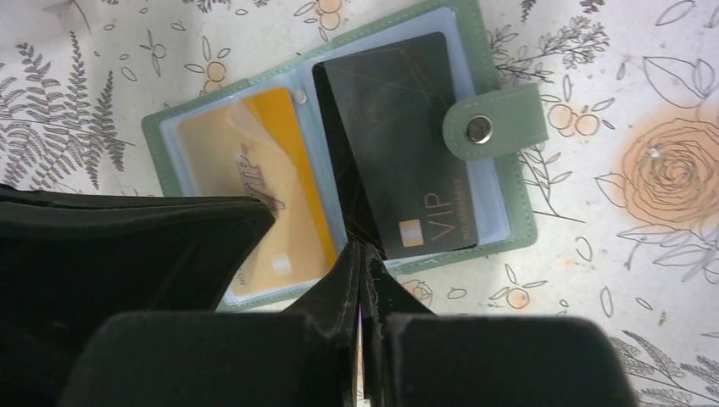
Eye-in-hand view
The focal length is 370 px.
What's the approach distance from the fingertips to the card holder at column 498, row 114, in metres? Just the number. 0.023
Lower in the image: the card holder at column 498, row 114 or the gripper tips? The gripper tips.
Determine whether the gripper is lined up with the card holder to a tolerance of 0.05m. No.
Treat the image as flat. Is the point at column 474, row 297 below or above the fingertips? Below.
